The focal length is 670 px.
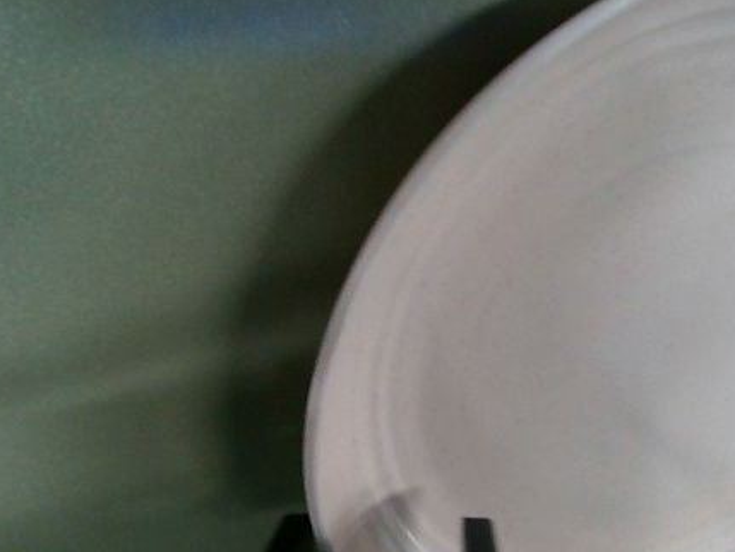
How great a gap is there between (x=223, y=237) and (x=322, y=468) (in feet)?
0.162

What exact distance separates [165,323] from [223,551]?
0.210 ft

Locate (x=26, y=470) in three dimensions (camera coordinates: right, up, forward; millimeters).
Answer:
(-70, -40, 140)

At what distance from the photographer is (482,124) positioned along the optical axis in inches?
4.50

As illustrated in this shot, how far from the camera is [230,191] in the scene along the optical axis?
0.125m

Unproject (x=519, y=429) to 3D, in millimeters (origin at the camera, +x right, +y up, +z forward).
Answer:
(38, -38, 159)

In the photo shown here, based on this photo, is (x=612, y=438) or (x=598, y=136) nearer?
(x=598, y=136)

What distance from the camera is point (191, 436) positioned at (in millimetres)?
145

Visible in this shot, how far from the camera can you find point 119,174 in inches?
4.74

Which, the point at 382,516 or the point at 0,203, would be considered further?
the point at 382,516

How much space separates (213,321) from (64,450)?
42mm

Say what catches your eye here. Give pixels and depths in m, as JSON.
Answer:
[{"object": "pink plate", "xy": [646, 302], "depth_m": 0.152}]

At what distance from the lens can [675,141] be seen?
0.136 metres

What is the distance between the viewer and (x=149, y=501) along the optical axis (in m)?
0.150

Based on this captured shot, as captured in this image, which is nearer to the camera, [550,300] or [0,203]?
[0,203]

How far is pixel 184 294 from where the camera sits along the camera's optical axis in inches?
5.18

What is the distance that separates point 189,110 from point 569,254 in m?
0.081

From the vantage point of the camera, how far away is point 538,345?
150 mm
